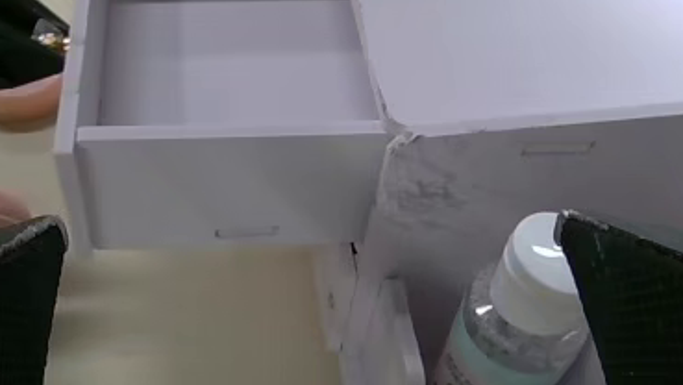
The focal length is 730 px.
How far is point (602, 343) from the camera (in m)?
0.093
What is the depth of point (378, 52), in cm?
20.4
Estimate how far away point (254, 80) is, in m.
0.255
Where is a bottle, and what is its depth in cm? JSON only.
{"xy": [519, 330], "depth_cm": 17.5}
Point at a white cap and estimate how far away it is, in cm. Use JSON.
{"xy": [535, 297], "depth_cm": 16.7}
